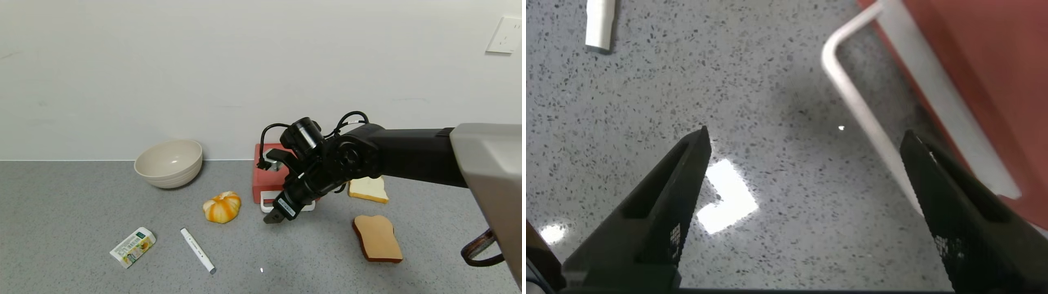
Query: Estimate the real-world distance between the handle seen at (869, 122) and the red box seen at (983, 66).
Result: 2.6 in
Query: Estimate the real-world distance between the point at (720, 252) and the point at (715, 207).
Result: 1.6 in
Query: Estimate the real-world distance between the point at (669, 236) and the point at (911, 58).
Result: 6.7 in
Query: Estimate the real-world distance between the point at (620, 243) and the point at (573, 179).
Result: 8.6 in
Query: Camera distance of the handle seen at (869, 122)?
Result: 6.8 in
